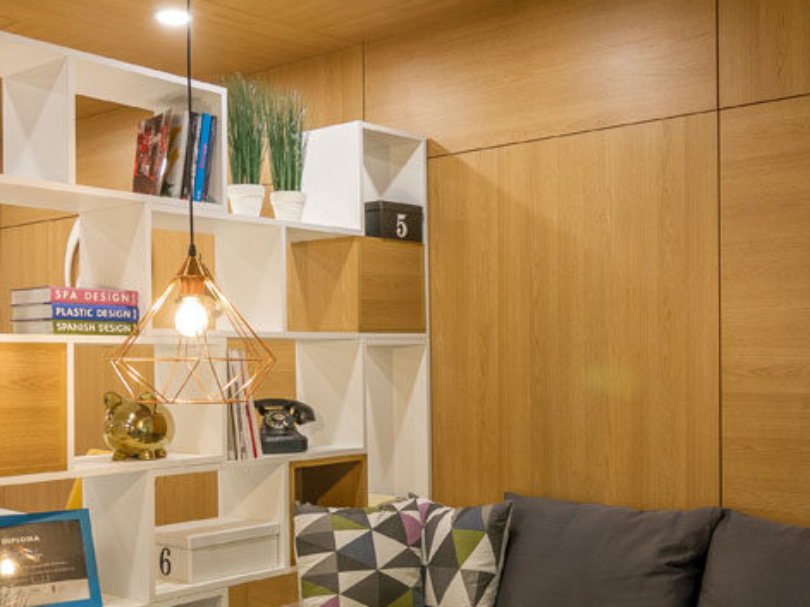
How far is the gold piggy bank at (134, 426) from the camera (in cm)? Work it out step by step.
Opposite edges: (103, 426), (174, 426)
Real size across the line of sight ≈ 19.6 cm
Size in pixels = 174 - 103 = 71 px
Focal length ≈ 1100 px
Depth = focal length · real size / size in pixels = 1100 · 19.6 / 71 = 303.7 cm
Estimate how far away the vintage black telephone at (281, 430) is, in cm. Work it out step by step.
Opposite edges: (259, 421), (315, 421)
Real size across the line of sight ≈ 18.8 cm
Size in pixels = 315 - 259 = 56 px
Depth = focal length · real size / size in pixels = 1100 · 18.8 / 56 = 369.3 cm
